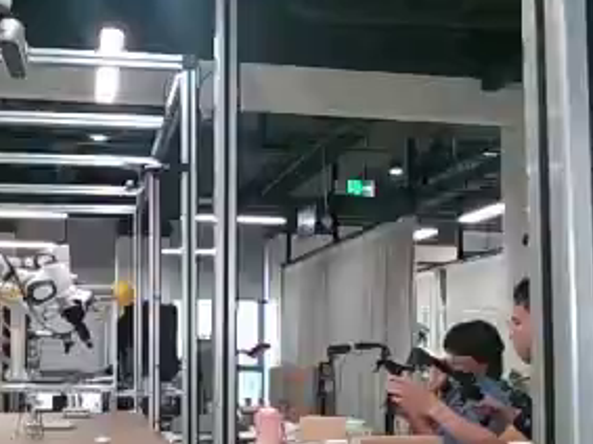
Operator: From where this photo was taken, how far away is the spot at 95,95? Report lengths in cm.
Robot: 316.9 centimetres.
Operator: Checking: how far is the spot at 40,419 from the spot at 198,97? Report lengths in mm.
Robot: 1912 millimetres.
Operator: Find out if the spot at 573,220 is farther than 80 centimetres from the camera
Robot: Nope.
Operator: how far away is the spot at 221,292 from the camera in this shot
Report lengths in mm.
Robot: 1666 millimetres.
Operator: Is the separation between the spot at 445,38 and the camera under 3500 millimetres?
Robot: Nope.
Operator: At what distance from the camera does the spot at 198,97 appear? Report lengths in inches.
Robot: 99.5 inches.
